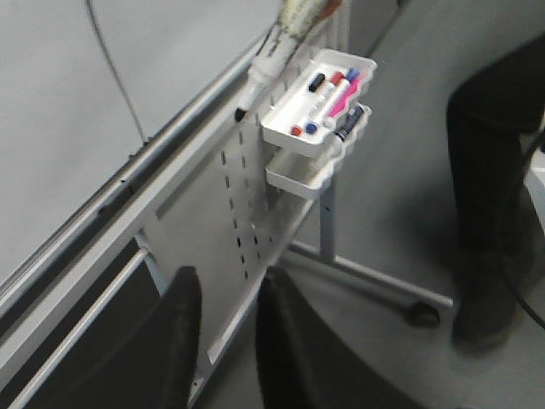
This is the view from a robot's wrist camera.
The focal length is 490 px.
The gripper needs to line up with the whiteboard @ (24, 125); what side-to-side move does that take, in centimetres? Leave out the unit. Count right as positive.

-12.9

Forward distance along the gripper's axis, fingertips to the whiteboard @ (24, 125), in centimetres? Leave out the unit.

20.8

